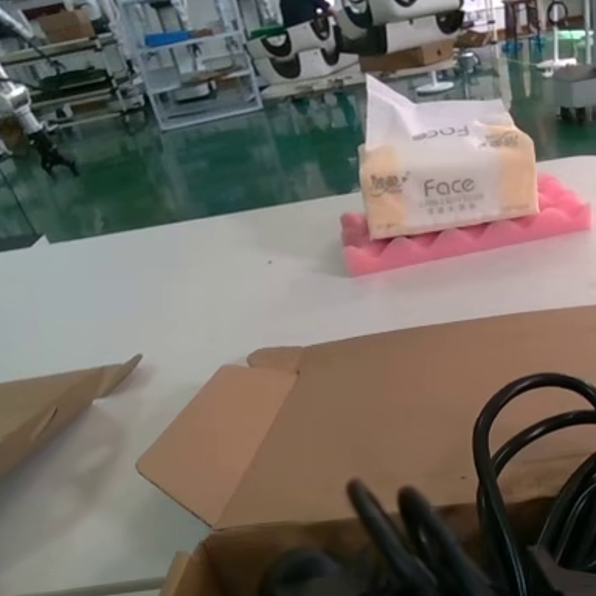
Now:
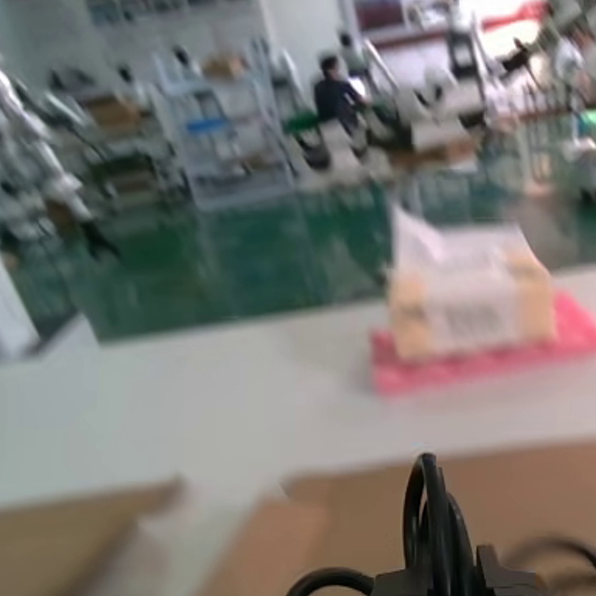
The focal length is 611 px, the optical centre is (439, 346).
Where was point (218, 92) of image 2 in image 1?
[176, 0]
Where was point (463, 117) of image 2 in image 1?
[440, 15]
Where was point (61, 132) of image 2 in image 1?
[6, 46]
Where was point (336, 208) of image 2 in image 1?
[306, 128]
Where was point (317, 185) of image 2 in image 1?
[285, 91]
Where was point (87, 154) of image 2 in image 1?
[37, 70]
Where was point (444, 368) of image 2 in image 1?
[420, 246]
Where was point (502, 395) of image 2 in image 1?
[481, 272]
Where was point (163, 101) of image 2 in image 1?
[117, 10]
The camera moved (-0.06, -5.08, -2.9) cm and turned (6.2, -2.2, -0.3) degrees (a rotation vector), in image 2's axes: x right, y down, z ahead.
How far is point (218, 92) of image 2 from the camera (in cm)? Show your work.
In image 1: (176, 0)
Lens distortion: small
Without the rotation = (176, 0) rotated by (-6.2, 2.2, 0.3) degrees = (218, 86)
Parallax in y = 86 − 92 = -6 px, too small to triangulate
Estimated depth ≈ 545.6 cm
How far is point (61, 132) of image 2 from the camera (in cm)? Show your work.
In image 1: (6, 46)
Lens distortion: too large to triangulate
Estimated depth ≈ 556.2 cm
